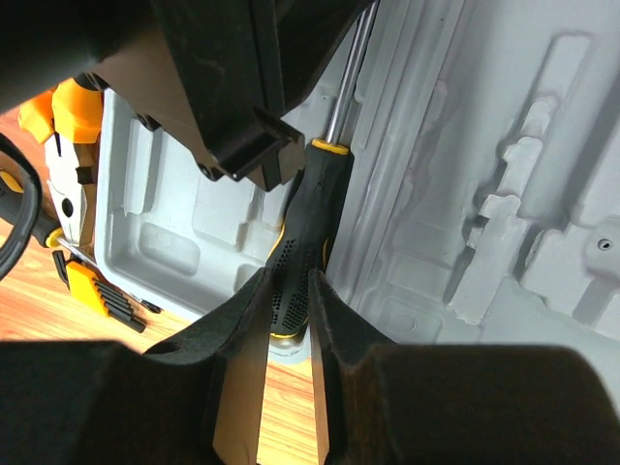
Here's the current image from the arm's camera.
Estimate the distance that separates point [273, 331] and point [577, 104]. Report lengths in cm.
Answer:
13.4 centimetres.
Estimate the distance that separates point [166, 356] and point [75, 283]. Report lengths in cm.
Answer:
17.9 centimetres.
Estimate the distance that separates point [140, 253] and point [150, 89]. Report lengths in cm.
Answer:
14.0 centimetres.
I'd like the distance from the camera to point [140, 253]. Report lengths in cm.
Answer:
19.3 centimetres.
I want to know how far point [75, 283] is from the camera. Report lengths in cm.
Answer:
21.0 centimetres.
